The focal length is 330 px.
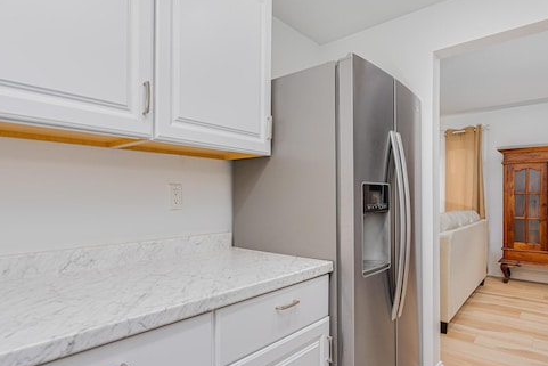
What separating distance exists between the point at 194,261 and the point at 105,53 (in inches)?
33.5

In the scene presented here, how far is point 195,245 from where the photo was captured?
162 centimetres

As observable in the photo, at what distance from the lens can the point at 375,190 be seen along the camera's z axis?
155cm

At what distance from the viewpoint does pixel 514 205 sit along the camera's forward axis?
182 inches

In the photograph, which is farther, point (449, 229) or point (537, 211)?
point (537, 211)

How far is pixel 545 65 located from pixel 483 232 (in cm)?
211

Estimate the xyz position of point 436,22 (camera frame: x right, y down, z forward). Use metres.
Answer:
(1.00, -0.98, 2.14)

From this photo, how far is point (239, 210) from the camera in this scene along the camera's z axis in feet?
5.89

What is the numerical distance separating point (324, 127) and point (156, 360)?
1.08 m

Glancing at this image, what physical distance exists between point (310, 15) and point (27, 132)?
5.99 feet

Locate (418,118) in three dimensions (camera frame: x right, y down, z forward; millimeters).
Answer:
(878, -390, 2083)

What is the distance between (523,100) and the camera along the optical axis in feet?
15.3

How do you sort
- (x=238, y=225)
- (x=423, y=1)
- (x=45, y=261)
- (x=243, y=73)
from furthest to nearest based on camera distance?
(x=423, y=1)
(x=238, y=225)
(x=243, y=73)
(x=45, y=261)

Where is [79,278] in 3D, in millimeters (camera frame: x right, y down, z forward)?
(-672, 331, 1107)

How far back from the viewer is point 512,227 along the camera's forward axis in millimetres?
4608

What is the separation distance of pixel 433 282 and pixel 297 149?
130 centimetres

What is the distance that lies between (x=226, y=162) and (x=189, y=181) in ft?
0.86

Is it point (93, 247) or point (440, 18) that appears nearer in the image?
point (93, 247)

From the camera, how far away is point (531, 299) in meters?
3.89

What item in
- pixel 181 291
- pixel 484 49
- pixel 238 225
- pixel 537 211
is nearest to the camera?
pixel 181 291

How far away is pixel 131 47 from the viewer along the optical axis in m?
1.08

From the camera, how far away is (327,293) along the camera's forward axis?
54.2 inches
